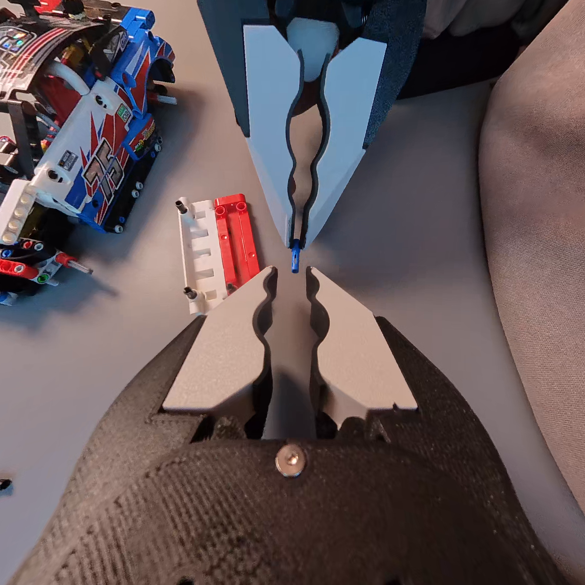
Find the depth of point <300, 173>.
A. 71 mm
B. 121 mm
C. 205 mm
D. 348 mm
C
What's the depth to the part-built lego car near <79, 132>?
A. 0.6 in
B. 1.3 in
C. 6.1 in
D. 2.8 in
C
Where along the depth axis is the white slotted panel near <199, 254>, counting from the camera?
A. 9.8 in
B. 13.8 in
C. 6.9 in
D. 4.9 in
C
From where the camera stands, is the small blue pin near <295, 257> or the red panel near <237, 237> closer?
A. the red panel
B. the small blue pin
B
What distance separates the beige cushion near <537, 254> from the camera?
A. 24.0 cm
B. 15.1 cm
B
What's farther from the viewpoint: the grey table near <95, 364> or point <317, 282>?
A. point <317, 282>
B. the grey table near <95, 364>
B
